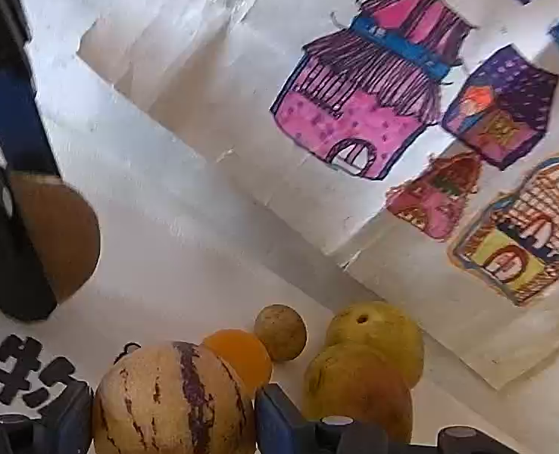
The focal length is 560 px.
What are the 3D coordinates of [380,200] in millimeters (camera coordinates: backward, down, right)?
(-317, -15, 57)

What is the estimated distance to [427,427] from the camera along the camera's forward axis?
34.6cm

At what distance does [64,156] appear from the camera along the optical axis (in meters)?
0.289

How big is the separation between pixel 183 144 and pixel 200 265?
0.232ft

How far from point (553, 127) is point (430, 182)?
8.3cm

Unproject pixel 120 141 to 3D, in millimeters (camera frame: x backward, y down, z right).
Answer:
(-317, -50, -91)

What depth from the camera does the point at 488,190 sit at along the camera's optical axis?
0.317 metres

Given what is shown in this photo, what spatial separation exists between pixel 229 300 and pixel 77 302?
0.306 ft

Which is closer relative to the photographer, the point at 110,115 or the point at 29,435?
the point at 29,435

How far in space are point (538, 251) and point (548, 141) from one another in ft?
0.238

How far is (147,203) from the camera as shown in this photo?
1.020 ft

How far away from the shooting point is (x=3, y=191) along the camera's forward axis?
13.1 cm

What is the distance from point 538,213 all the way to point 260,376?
0.204m

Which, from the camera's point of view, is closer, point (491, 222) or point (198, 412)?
point (198, 412)

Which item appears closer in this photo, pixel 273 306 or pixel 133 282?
pixel 133 282

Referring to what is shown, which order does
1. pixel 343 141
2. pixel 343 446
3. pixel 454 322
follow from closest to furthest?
pixel 343 446 < pixel 343 141 < pixel 454 322

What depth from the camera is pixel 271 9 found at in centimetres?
27.7

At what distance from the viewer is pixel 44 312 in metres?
0.162

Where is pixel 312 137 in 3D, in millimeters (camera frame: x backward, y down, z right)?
(-306, -48, 19)

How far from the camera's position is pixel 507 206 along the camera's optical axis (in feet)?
1.057

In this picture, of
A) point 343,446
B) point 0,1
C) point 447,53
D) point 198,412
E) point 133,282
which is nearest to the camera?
point 343,446

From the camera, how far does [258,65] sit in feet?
0.952

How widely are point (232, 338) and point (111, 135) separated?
0.489 feet
